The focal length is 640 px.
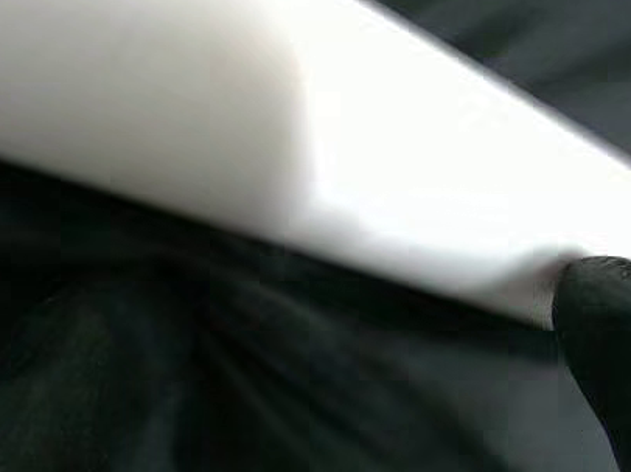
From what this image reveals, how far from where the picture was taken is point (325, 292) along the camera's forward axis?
0.311 feet

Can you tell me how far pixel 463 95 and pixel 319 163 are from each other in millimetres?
21

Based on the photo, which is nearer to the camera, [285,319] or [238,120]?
[238,120]

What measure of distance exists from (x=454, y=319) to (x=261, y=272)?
0.032m

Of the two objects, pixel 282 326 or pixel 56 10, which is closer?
pixel 56 10

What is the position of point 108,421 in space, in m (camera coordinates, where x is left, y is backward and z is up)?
(0.027, -0.082, -0.024)

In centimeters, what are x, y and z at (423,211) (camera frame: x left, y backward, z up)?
(-1.3, -7.8, 0.3)

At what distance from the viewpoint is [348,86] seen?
0.069m

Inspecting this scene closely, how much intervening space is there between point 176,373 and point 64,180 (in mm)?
28

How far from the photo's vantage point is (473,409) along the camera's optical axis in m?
0.099

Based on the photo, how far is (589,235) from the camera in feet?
0.277

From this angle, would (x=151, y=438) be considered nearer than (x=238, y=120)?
No

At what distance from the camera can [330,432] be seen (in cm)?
9.6

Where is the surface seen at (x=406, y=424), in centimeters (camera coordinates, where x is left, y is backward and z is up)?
(-1.4, -9.8, -3.0)

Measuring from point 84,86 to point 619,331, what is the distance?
0.059 meters

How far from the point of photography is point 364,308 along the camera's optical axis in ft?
0.316

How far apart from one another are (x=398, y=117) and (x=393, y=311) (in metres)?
0.036

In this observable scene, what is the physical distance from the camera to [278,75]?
0.065 meters

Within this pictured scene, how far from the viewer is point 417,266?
8.3 centimetres

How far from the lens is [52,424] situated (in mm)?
60

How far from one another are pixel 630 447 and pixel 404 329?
35 mm
